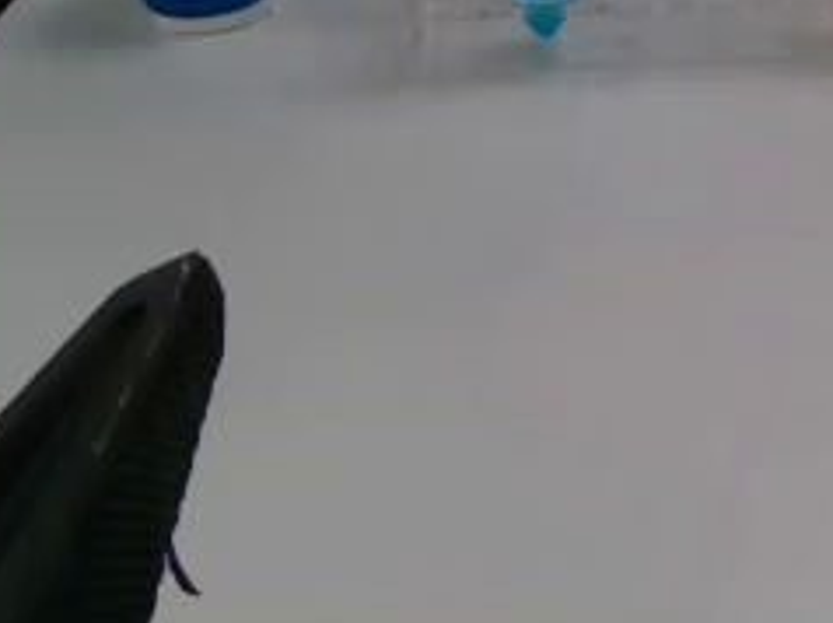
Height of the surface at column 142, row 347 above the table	16.7 centimetres.
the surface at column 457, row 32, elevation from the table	1.6 centimetres.
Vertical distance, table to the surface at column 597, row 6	2.7 centimetres.
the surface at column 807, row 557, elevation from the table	0.0 centimetres.
